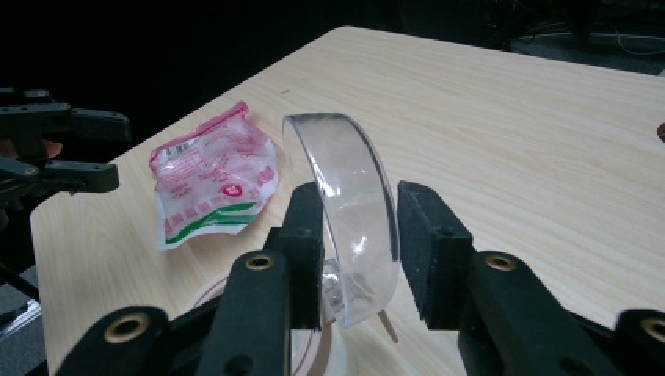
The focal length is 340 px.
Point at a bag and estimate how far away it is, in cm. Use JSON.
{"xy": [212, 177], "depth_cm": 35.7}
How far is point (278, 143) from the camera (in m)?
0.427
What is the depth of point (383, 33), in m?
0.578
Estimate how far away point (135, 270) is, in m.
0.336
